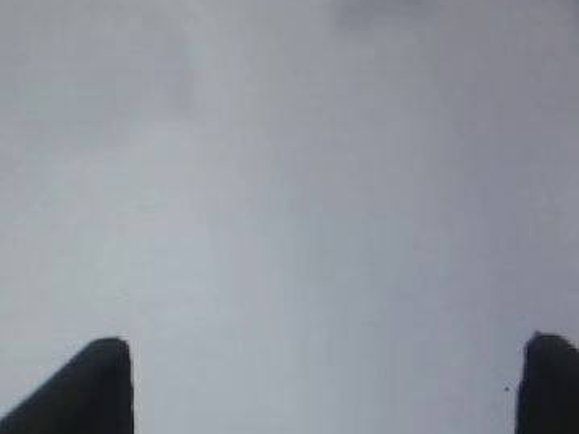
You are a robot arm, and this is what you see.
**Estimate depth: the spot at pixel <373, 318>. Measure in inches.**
10.0

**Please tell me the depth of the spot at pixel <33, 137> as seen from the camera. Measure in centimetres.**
23.7

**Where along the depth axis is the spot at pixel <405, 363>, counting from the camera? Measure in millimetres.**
257

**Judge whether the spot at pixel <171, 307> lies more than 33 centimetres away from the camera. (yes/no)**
no

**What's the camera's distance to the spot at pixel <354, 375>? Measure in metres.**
0.258

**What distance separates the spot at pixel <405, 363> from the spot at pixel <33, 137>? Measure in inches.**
5.3

